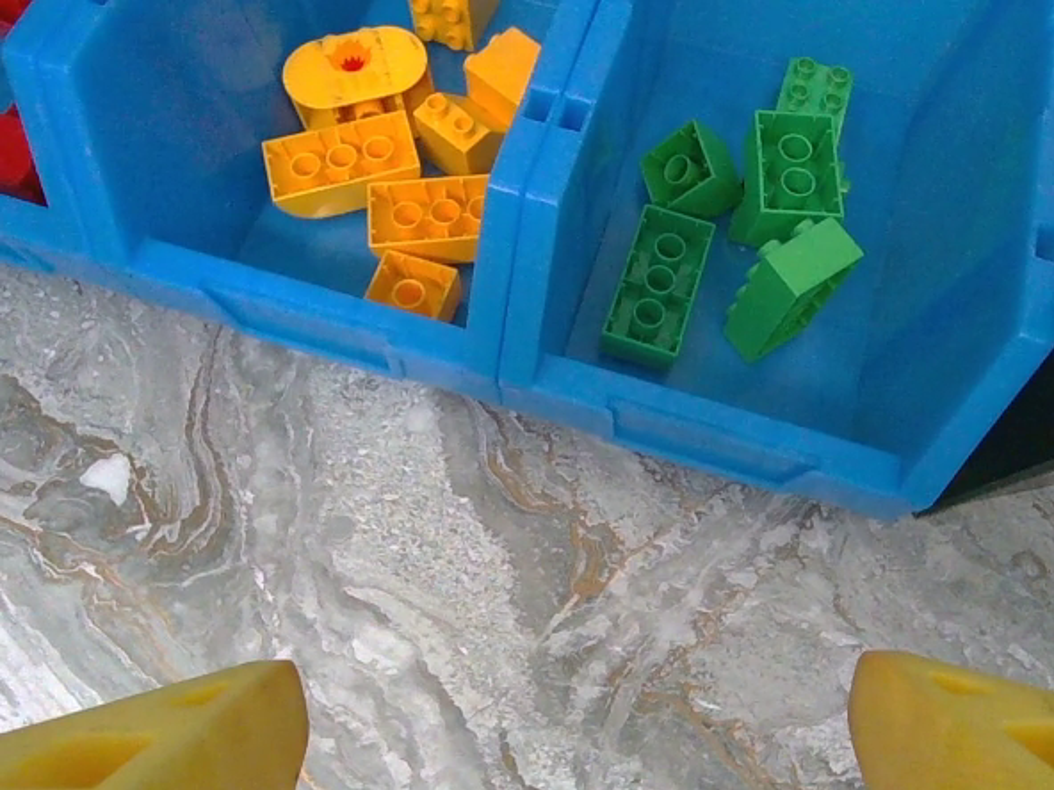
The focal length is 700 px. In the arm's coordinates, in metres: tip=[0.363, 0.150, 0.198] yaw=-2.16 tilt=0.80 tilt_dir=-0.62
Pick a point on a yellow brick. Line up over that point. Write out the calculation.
Yellow brick: at (501, 70)
Where the gripper would land: (561, 690)
Gap right in the picture ≈ -0.026 m
Gap up in the picture ≈ 0.256 m
Picture right, in the arm's axes = (cos(yaw), sin(yaw)) = (cos(-2.16), sin(-2.16)) = (-0.556, -0.831)
Picture up, in the arm's axes = (-sin(yaw), cos(yaw)) = (0.831, -0.556)
Move = gap right · picture right + gap up · picture up = -0.026 · (-0.556, -0.831) + 0.256 · (0.831, -0.556) = (0.227, -0.121) m
Target = tip + move = (0.363, 0.150) + (0.227, -0.121) = (0.590, 0.029) m
Distance to move = √(0.227² + (-0.121)²) = 0.257 m
Lined up to begin with (within 0.02 m)? 0.257 ≥ 0.02, so no
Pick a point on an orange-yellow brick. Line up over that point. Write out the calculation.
Orange-yellow brick: at (469, 25)
Where the gripper would land: (561, 690)
Gap right in the picture ≈ -0.043 m
Gap up in the picture ≈ 0.298 m
Picture right, in the arm's axes = (cos(yaw), sin(yaw)) = (cos(-2.16), sin(-2.16)) = (-0.556, -0.831)
Picture up, in the arm's axes = (-sin(yaw), cos(yaw)) = (0.831, -0.556)
Move = gap right · picture right + gap up · picture up = -0.043 · (-0.556, -0.831) + 0.298 · (0.831, -0.556) = (0.272, -0.130) m
Target = tip + move = (0.363, 0.150) + (0.272, -0.130) = (0.635, 0.020) m
Distance to move = √(0.272² + (-0.130)²) = 0.301 m
Lined up to begin with (within 0.02 m)? 0.301 ≥ 0.02, so no
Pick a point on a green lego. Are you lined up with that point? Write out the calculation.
Green lego: at (654, 298)
Where the gripper would land: (561, 690)
Gap right in the picture ≈ 0.039 m
Gap up in the picture ≈ 0.151 m
Picture right, in the arm's axes = (cos(yaw), sin(yaw)) = (cos(-2.16), sin(-2.16)) = (-0.556, -0.831)
Picture up, in the arm's axes = (-sin(yaw), cos(yaw)) = (0.831, -0.556)
Move = gap right · picture right + gap up · picture up = 0.039 · (-0.556, -0.831) + 0.151 · (0.831, -0.556) = (0.104, -0.116) m
Target = tip + move = (0.363, 0.150) + (0.104, -0.116) = (0.467, 0.034) m
Distance to move = √(0.104² + (-0.116)²) = 0.156 m
Lined up (within 0.02 m)? 0.156 ≥ 0.02, so no
